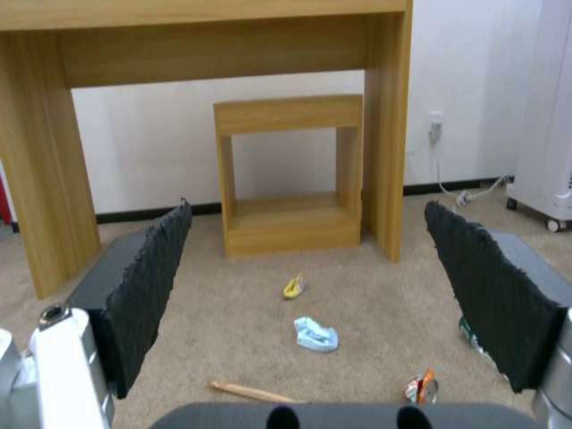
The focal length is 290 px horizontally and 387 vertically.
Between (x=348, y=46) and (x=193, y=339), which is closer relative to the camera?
(x=193, y=339)

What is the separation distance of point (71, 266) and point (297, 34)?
3.976 ft

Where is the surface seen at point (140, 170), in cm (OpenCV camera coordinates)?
(-82.4, -18.1, 158.8)

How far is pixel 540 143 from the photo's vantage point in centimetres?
128.7

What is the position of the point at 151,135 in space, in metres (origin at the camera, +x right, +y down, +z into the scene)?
(-0.749, -0.323, 1.558)

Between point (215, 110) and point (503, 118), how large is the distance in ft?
5.551

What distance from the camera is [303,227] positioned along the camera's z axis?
1229 mm

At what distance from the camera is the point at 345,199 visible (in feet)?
4.483

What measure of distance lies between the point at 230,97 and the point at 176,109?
303 mm

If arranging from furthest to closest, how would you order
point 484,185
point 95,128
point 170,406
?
point 484,185 → point 95,128 → point 170,406

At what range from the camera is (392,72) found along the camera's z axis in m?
1.025

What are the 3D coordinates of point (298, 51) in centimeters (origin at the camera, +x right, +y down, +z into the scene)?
(5.3, -53.7, 125.0)

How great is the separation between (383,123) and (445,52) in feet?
2.640

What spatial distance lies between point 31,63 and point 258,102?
2.723 feet

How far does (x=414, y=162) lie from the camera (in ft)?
5.606

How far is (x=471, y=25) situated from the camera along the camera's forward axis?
155.7 centimetres

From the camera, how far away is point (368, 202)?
132.5 cm

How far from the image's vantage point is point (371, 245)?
48.98 inches

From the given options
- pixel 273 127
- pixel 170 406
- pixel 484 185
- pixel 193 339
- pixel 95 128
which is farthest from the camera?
pixel 484 185

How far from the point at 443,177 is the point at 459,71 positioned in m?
0.461

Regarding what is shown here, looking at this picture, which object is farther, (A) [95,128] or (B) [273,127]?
(A) [95,128]

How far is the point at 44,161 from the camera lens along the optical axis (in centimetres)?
106.2

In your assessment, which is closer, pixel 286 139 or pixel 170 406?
pixel 170 406
